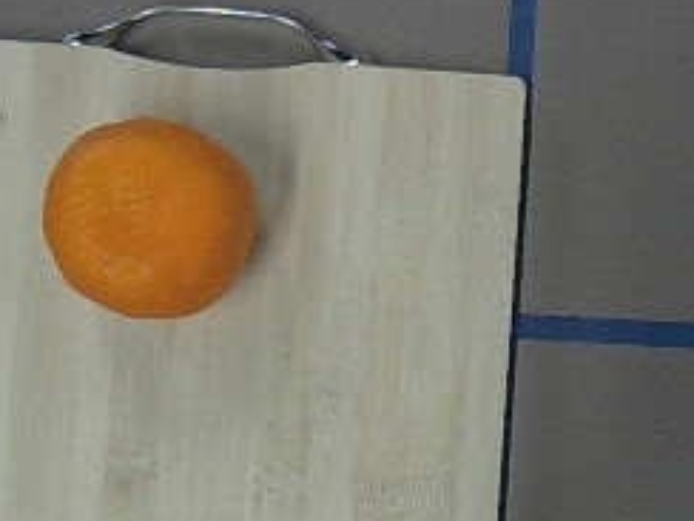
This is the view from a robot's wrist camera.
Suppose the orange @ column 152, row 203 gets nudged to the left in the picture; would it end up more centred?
no
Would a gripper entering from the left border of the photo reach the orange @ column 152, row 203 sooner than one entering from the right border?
yes
